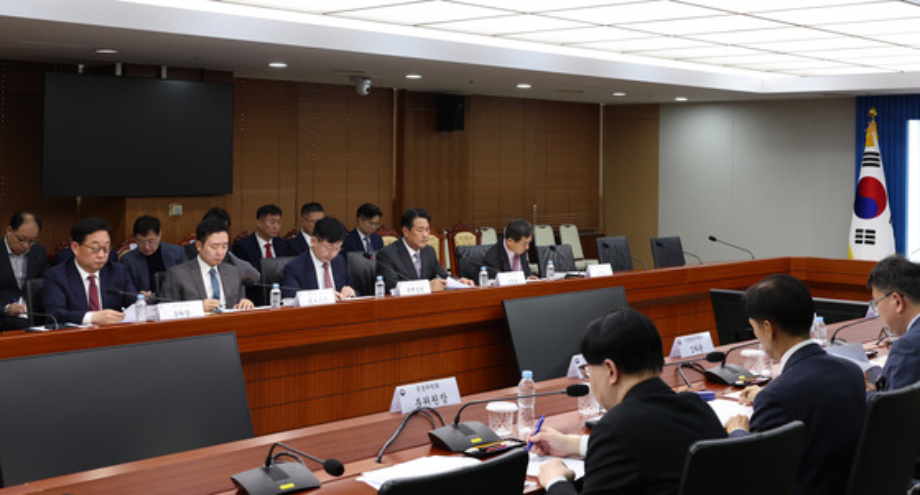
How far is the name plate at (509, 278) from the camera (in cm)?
585.2
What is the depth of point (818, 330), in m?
4.773
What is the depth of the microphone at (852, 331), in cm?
533.2
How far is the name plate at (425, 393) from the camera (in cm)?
325.4
